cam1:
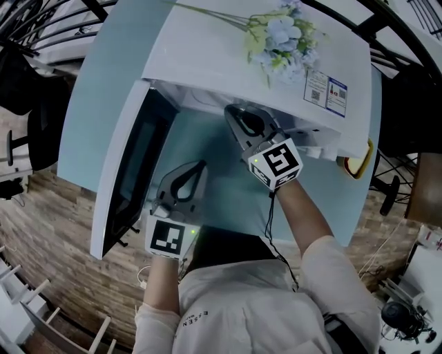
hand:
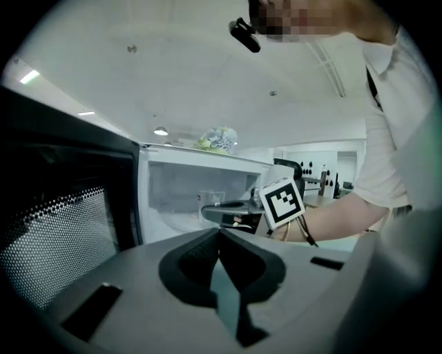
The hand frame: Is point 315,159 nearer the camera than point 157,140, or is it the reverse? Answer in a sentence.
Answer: Point 315,159 is nearer.
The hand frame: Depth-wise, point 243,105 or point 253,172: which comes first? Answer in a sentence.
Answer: It's point 253,172.
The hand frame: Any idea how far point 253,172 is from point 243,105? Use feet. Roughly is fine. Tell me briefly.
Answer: Looks like 13 feet.
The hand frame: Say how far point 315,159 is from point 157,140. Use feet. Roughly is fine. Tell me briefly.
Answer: Just about 27 feet.
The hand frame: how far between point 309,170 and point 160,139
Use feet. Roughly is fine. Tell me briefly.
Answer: Approximately 27 feet.
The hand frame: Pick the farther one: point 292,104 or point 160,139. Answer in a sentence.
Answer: Point 160,139 is more distant.
